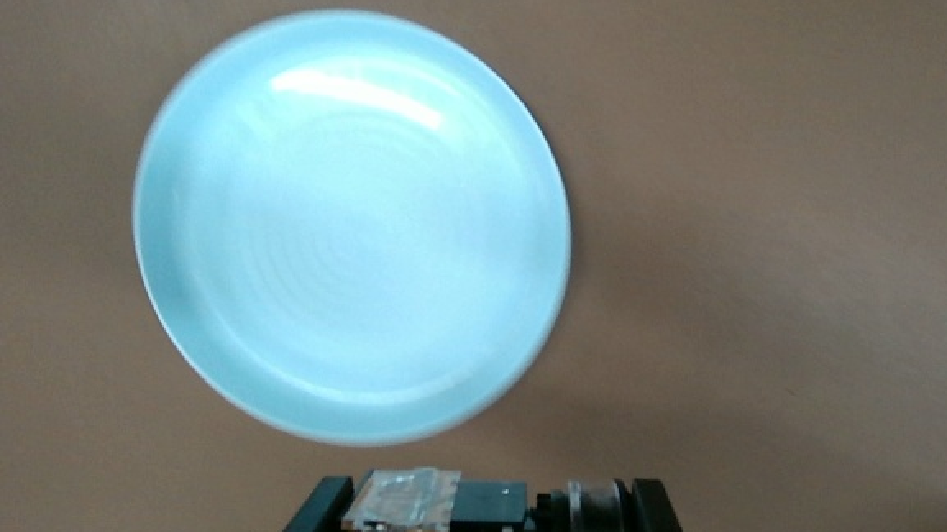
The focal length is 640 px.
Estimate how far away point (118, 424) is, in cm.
30.4
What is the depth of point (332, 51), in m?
0.267
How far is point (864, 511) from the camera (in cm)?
33.0
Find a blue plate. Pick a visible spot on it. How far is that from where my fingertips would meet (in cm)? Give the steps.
Where the fingertips would meet: pixel (490, 526), depth ≈ 16.4 cm
Blue plate: pixel (352, 212), depth ≈ 28.4 cm
Forward = object depth − fingertip depth = 28.4 − 16.4 = 12.0 cm
Right of the fingertips ≈ -6.9 cm
Down from the fingertips ≈ -9.5 cm
Distance = √(forward² + right² + down²) = √(12.0² + (-6.9)² + (-9.5)²) = 16.8 cm
